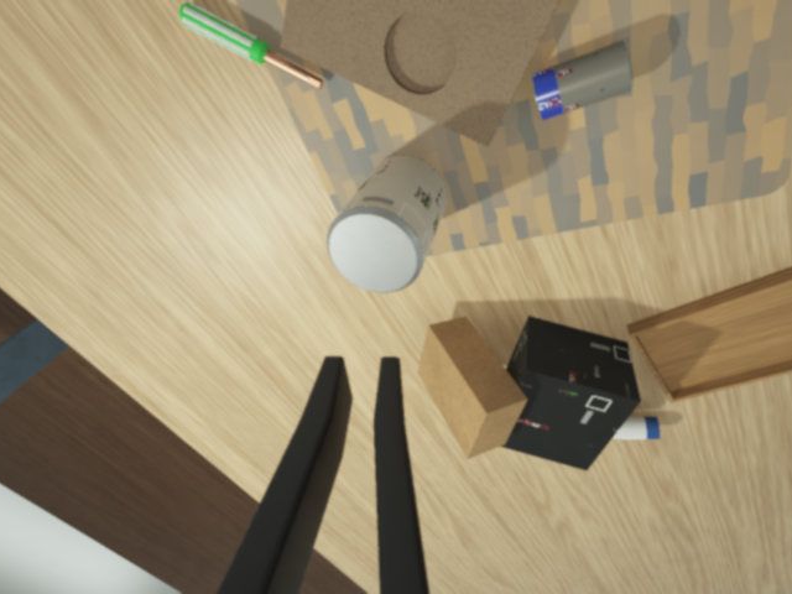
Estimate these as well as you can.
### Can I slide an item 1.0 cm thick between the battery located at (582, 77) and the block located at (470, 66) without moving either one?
nope

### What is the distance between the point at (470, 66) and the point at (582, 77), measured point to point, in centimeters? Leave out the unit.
7.7

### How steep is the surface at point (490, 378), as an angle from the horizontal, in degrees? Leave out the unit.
90

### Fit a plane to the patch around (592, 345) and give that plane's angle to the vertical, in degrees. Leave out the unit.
0

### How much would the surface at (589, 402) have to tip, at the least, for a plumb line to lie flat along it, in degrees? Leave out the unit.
90

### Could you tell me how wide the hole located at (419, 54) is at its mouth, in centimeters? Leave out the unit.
5.3

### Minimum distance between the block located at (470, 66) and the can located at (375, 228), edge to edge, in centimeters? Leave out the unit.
4.0

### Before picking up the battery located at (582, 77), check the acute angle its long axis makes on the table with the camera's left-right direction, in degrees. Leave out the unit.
25

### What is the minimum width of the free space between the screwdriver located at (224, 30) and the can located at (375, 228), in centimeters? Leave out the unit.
7.4

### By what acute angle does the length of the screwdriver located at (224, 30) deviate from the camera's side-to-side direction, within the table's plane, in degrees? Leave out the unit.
21

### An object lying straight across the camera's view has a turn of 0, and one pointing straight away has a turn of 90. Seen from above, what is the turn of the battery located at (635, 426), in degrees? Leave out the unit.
18

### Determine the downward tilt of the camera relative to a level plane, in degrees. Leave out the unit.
49

